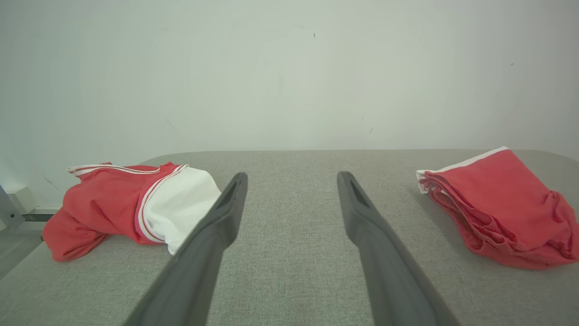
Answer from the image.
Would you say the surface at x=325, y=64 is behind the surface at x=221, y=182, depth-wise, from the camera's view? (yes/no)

Yes.

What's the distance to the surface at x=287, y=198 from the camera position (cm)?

31.7

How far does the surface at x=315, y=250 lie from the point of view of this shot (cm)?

24.4

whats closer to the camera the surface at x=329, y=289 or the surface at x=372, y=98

surface at x=329, y=289

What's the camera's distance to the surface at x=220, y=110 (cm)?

61.2

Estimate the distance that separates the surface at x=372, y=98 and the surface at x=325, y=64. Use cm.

16.4

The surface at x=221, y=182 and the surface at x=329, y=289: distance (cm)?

23.3

